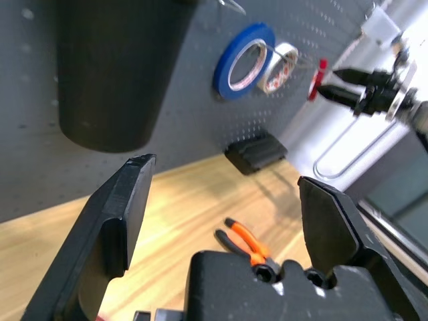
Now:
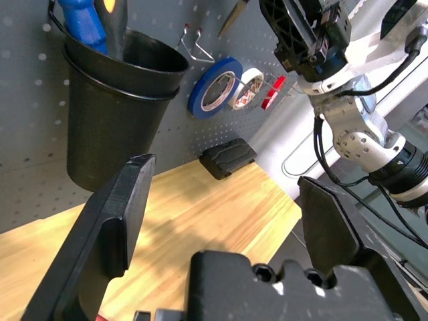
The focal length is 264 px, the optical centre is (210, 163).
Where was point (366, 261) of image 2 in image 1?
on the gripper
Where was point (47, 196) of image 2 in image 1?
[52, 179]
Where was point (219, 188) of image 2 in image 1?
[247, 184]
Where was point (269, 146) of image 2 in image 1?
[300, 144]
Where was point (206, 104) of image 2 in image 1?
[234, 82]
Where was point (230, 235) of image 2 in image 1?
[262, 236]
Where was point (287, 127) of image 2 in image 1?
[318, 124]
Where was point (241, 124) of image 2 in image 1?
[270, 116]
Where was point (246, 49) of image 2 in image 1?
[279, 18]
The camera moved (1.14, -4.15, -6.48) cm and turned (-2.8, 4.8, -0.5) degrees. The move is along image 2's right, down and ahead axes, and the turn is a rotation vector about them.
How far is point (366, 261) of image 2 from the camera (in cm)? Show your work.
Same point in image 1: it moves with the camera, so can't triangulate
Depth ~ 7.9 cm
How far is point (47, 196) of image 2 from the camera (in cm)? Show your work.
Same point in image 1: (52, 179)
Lens distortion: small
Without the rotation = (52, 179) rotated by (2.8, -4.8, 0.5) degrees = (21, 165)
Parallax in y = 165 - 196 = -31 px
Pixels from centre = 165 - 163 = 2 px
Depth = (focal length * move down - pixels from centre * move ahead) / parallax = (264 * (-4.15) - 2 * (-6.48)) / (-31) = (-1095.6 - (-12.96)) / (-31) = -1082.64 / (-31) = 34.9 cm
